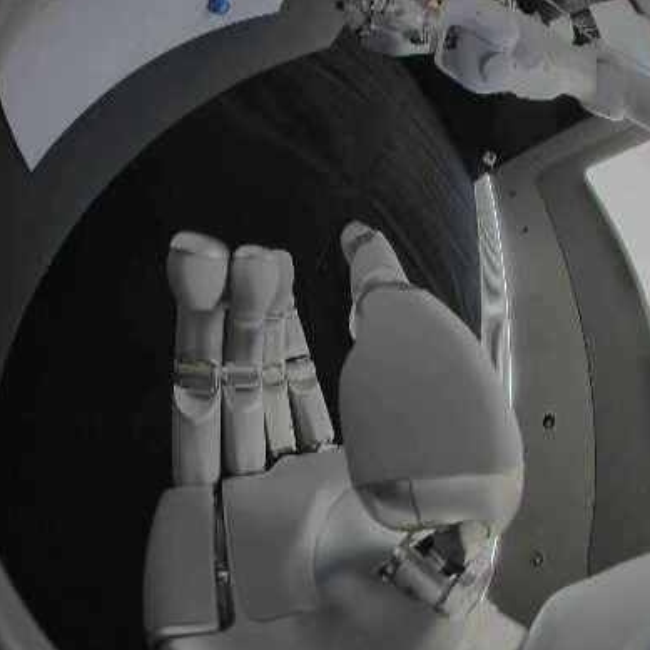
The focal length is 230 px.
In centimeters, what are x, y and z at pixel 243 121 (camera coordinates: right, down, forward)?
(-29.0, -56.1, 62.4)

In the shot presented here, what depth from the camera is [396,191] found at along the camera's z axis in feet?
3.576

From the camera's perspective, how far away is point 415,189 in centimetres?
121.9

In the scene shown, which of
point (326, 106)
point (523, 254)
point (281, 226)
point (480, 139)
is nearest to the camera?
point (281, 226)

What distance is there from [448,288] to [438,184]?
0.705m

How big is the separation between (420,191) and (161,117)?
55.72 inches

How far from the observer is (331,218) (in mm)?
801

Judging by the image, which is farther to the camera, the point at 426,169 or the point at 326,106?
the point at 426,169

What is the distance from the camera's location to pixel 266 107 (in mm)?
687

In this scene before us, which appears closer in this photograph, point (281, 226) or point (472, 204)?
point (281, 226)

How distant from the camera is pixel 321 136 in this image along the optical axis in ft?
2.729

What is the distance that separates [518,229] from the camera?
153.5cm

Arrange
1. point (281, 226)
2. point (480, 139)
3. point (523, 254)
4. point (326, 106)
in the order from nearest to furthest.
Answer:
point (281, 226) < point (326, 106) < point (523, 254) < point (480, 139)

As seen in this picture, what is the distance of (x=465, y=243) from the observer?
1.588 m

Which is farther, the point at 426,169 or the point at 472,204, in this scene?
the point at 472,204

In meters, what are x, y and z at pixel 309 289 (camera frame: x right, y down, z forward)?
(-0.048, -0.090, 0.709)

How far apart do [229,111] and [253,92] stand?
150 mm

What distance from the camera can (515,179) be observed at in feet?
5.508

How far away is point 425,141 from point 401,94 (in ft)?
1.286

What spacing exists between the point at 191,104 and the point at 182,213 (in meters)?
0.288

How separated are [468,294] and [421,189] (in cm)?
72.0

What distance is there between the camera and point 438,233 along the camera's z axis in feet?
4.301

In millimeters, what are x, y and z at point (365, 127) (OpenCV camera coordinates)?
(210, -858, 1023)
